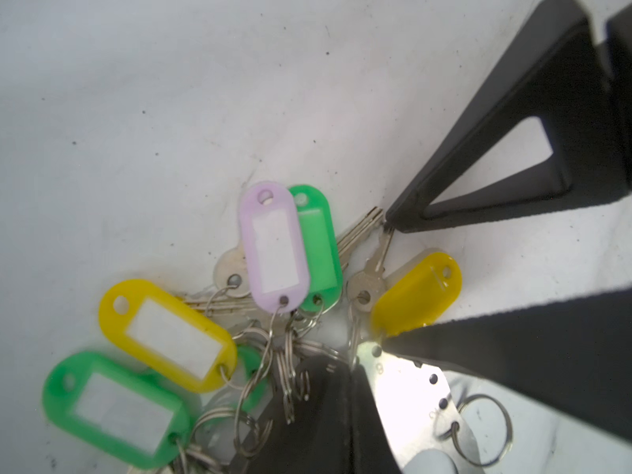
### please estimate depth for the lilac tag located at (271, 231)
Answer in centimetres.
10.4

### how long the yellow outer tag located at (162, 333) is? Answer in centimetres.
5.0

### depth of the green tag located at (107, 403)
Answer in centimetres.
8.8

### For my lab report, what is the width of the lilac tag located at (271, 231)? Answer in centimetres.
2.2

